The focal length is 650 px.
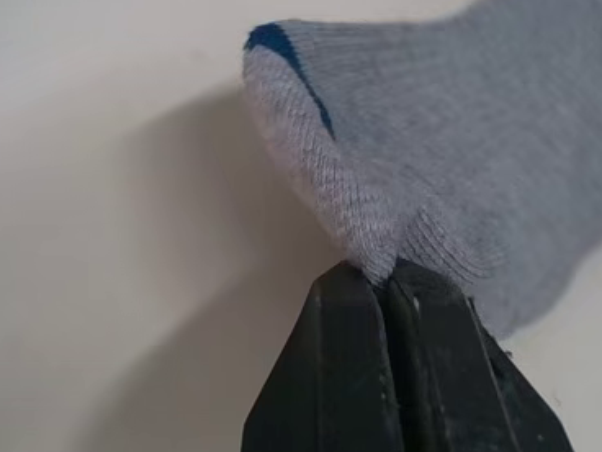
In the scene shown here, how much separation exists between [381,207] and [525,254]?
0.173ft

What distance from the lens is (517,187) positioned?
0.141 meters

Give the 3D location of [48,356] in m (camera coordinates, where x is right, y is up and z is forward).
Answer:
(-0.040, -0.020, 0.103)

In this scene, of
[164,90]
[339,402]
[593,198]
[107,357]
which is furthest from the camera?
[593,198]

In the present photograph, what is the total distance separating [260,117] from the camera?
0.108m

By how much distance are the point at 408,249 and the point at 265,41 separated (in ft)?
0.143

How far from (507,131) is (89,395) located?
104mm

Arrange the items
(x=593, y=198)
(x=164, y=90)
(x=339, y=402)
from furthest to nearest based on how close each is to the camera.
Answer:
(x=593, y=198)
(x=164, y=90)
(x=339, y=402)

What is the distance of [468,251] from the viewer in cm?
12.0

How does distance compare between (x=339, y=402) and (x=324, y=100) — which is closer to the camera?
(x=339, y=402)

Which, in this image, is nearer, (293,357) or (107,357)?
(293,357)

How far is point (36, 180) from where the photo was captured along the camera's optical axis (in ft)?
0.375

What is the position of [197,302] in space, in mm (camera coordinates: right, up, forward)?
(-19, -14, 117)

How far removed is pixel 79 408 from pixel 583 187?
0.417 ft

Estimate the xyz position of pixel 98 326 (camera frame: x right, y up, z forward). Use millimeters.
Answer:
(-34, -17, 108)

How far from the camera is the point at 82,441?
100 millimetres

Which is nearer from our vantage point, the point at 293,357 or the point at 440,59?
the point at 293,357

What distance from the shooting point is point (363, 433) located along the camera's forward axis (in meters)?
0.061

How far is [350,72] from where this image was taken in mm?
127

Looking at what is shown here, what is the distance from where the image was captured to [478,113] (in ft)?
0.474

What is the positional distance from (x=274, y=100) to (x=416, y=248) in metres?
0.035

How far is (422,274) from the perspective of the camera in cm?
8.3
